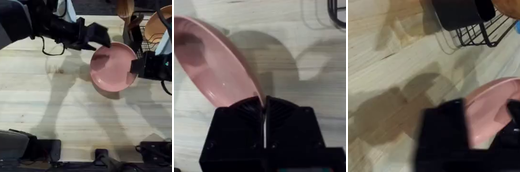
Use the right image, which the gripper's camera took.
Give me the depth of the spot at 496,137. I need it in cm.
56

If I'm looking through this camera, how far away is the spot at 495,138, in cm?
55

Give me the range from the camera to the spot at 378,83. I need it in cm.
29

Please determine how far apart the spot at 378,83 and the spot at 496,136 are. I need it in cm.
43

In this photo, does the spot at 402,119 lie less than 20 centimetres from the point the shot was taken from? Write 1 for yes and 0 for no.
0

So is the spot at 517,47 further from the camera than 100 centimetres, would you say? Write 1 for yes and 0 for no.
0

